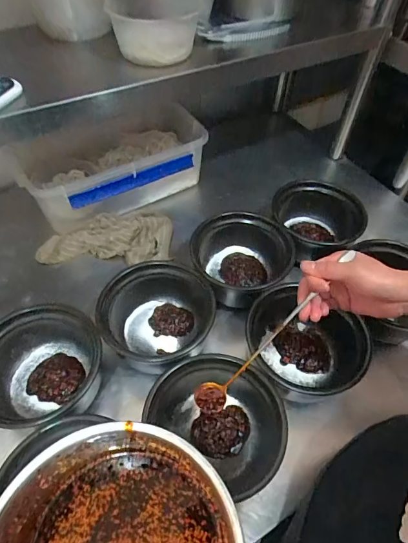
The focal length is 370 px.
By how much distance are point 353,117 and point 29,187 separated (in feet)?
2.336

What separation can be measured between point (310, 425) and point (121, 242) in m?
0.449

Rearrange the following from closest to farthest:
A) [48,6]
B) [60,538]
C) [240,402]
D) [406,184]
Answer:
[60,538] < [240,402] < [48,6] < [406,184]

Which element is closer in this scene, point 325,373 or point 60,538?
point 60,538

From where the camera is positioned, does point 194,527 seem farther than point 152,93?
No

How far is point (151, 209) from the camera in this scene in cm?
77.8

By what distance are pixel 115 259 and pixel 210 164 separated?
32.1cm

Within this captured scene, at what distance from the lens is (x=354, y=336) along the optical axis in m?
0.579

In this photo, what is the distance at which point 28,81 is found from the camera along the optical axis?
68.5cm

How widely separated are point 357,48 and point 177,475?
2.550 feet

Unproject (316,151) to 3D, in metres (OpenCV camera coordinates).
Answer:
(0.292, -0.312, 0.966)

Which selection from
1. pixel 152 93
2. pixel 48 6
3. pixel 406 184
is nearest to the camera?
pixel 48 6

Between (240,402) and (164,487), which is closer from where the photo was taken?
(164,487)

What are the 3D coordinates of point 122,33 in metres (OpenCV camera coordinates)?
(-0.119, -0.348, 0.546)

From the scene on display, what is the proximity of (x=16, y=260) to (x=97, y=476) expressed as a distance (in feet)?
1.633

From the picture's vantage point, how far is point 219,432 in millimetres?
504

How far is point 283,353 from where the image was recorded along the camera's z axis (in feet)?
1.895

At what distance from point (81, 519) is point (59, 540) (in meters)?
0.021

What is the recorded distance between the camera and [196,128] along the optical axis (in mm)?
796

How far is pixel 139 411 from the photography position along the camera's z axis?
1.804 ft

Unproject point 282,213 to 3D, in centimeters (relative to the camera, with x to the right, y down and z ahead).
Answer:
(16.0, -11.9, 75.9)

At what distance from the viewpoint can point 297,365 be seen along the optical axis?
568 millimetres

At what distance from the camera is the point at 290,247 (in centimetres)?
64.2
